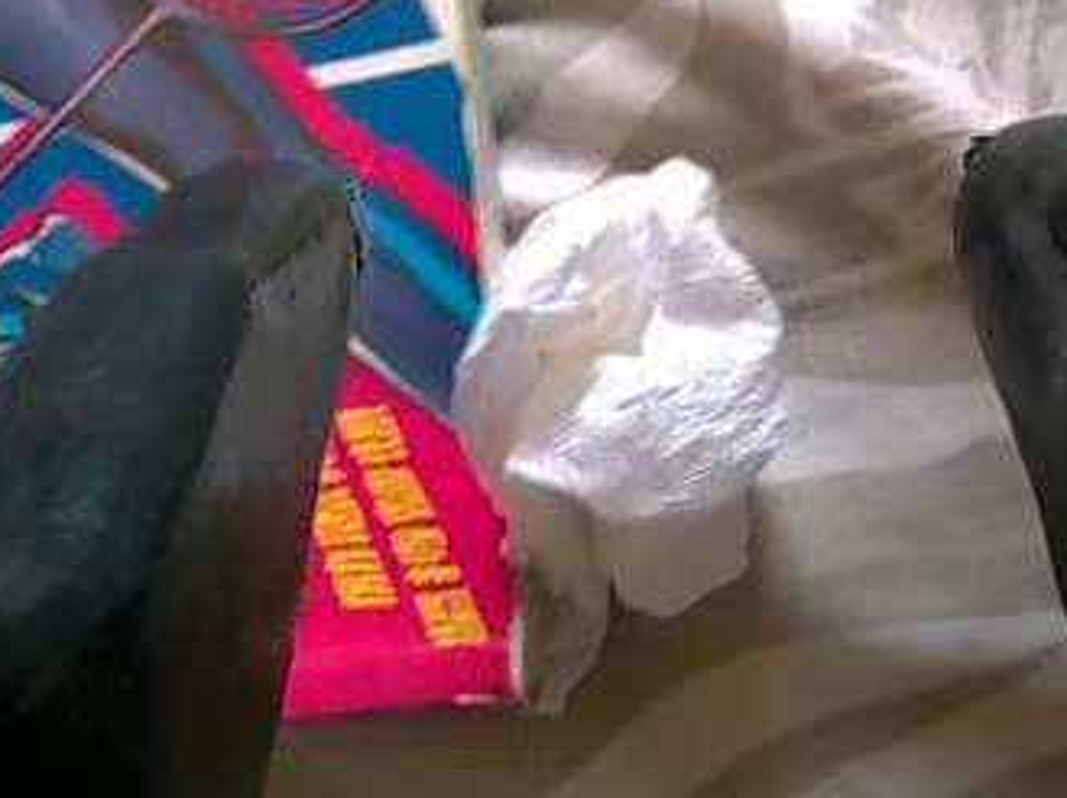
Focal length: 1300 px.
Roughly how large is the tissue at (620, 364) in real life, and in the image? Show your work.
Actual size ≈ 4.6 cm
Opposite edges: (582, 192), (674, 610)
Size in pixels = sqrt((674 - 582)^2 + (610 - 192)^2) = 428 px
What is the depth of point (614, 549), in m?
0.14
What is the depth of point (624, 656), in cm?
15.5
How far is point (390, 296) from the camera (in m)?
0.14
